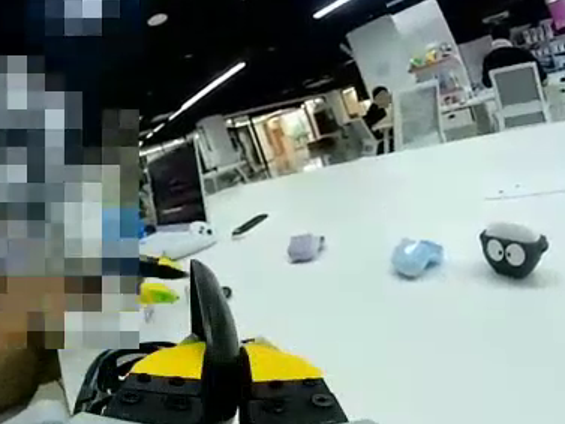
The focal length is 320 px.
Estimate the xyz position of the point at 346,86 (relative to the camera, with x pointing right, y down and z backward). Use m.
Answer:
(1.170, -2.136, -5.098)

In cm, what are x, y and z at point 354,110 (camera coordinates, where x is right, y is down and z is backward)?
(126.9, -170.7, -512.9)

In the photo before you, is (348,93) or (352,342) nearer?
(352,342)

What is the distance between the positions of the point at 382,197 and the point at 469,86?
3.499 m

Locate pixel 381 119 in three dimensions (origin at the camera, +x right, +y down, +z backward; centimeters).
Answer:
(122.7, -109.5, -360.0)

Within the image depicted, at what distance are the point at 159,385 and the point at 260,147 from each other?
508.5 centimetres

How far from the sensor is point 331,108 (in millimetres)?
5099

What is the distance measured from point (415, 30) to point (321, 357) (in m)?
4.293

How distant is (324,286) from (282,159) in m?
4.845

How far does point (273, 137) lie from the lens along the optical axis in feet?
16.620

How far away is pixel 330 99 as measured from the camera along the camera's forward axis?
16.681ft

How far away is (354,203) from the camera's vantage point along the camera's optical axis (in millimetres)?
683

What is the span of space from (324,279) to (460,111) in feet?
9.063

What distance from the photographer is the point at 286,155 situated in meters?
5.122

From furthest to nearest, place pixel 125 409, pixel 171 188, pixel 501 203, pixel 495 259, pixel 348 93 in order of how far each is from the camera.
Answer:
1. pixel 348 93
2. pixel 171 188
3. pixel 501 203
4. pixel 495 259
5. pixel 125 409

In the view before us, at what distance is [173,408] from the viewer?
0.066 m

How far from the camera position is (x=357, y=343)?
252mm

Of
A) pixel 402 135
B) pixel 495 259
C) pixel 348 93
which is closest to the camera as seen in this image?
pixel 495 259

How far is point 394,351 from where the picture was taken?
225 millimetres

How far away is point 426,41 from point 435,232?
12.979 ft

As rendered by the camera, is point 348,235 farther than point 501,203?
Yes

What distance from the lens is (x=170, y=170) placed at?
35.21 inches

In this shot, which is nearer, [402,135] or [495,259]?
[495,259]
